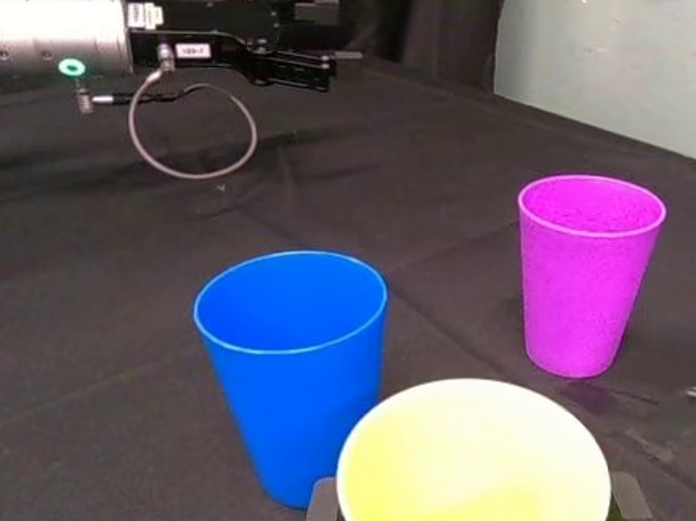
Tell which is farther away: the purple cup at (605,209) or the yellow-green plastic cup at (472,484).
the purple cup
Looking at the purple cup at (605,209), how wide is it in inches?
2.0 inches
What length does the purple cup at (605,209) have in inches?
3.7 inches
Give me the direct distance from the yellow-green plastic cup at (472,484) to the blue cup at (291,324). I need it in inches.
4.2 inches
